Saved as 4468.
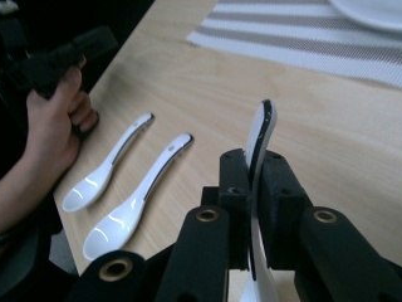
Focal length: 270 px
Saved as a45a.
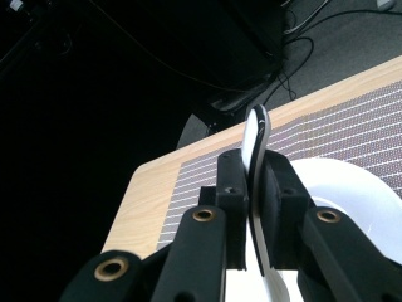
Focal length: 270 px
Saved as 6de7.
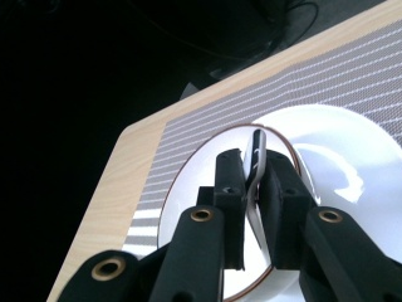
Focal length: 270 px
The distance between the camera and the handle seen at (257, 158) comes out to 9.3 cm.
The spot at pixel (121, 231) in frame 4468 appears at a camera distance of 23.9 cm.
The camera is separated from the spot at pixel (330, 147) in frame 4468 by 16.3 cm.
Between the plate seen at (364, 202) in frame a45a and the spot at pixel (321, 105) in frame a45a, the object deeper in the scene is the spot at pixel (321, 105) in frame a45a.
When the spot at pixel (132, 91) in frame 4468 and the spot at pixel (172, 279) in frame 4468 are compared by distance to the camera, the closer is the spot at pixel (172, 279) in frame 4468.
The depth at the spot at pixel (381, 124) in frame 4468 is 15.0 cm.
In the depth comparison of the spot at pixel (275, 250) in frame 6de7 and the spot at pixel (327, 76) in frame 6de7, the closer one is the spot at pixel (275, 250) in frame 6de7.
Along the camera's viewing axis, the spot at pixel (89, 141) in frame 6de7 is 115.7 cm out.
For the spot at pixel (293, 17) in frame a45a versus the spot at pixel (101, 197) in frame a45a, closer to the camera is the spot at pixel (101, 197) in frame a45a.
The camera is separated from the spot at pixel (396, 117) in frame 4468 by 14.6 cm.
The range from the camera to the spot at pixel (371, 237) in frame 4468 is 13.0 cm.
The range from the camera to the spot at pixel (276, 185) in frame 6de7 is 7.9 cm.
